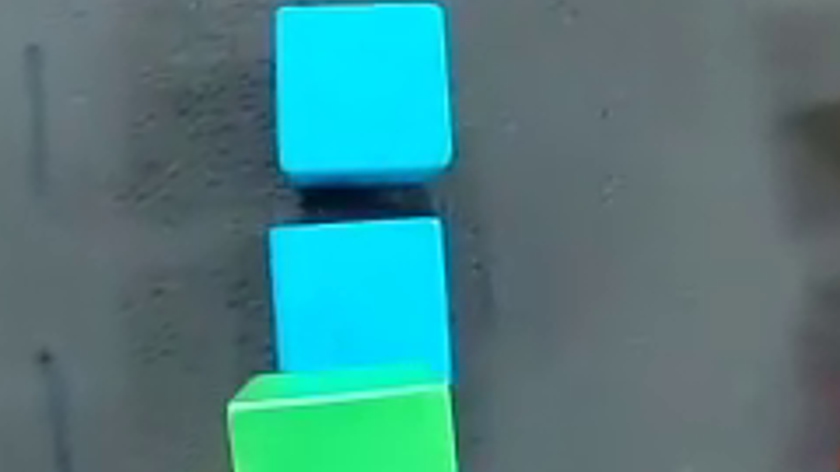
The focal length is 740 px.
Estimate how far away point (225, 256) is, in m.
0.156
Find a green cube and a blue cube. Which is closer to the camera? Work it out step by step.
Green cube: pixel (344, 456), depth: about 9.8 cm
Blue cube: pixel (362, 71), depth: about 12.7 cm
Comparison: 9.8 < 12.7
Closer: green cube
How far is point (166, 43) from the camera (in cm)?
15.8
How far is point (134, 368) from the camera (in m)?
0.154
